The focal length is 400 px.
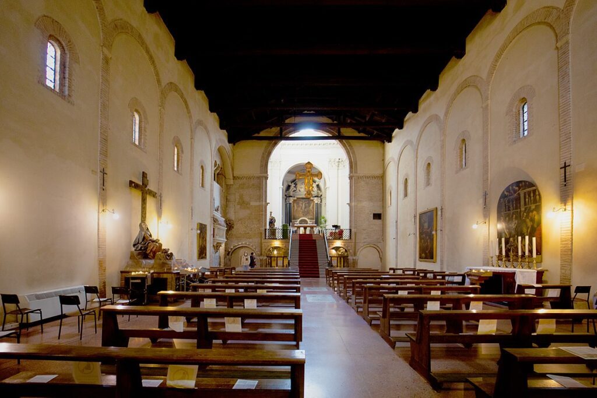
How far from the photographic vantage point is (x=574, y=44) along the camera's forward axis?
845 cm

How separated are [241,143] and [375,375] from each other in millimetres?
23090

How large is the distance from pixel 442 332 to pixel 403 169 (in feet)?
52.6

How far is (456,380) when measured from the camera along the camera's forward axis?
12.6 feet

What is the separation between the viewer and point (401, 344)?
564 centimetres

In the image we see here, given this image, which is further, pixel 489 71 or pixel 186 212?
pixel 186 212

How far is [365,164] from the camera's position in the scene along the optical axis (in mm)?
26188

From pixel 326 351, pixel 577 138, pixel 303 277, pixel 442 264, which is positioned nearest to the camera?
pixel 326 351

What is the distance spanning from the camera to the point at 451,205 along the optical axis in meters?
14.7

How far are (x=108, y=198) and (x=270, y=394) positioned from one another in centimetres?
855

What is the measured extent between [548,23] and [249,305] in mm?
9396

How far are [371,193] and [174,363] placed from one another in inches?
959

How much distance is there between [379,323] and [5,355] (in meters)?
5.96

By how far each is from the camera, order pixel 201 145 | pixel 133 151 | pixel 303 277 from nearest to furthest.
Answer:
1. pixel 133 151
2. pixel 201 145
3. pixel 303 277

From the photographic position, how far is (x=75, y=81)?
8.26 metres

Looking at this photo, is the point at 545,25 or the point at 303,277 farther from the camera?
the point at 303,277

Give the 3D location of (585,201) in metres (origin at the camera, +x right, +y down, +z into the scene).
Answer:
(5.80, 0.06, 8.04)

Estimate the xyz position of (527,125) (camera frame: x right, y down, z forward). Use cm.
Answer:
(587, -188, 1019)

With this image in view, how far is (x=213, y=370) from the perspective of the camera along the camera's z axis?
399 centimetres

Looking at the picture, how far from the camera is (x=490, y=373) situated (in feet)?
13.7

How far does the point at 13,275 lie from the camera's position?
21.2 ft

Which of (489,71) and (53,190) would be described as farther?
(489,71)

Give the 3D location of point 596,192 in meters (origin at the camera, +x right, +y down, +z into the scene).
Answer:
(5.80, -0.14, 7.73)
